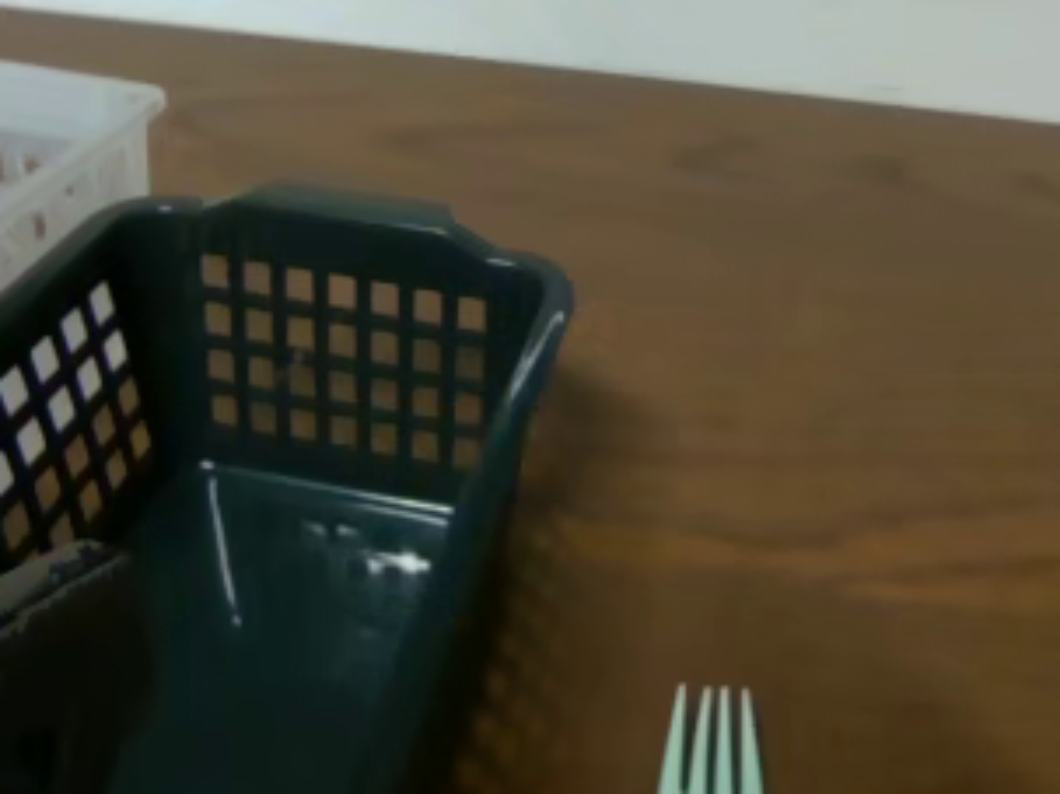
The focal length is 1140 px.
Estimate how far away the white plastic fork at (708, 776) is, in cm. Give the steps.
Real size ≈ 2.3 cm
Edge pixels: (662, 776), (760, 776)
Size in the image = 760 - 662 = 98 px
Depth = focal length × real size / size in the image = 1140 × 2.3 / 98 = 26.8 cm
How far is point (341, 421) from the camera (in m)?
0.34
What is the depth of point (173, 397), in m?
0.33
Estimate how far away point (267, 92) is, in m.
0.56
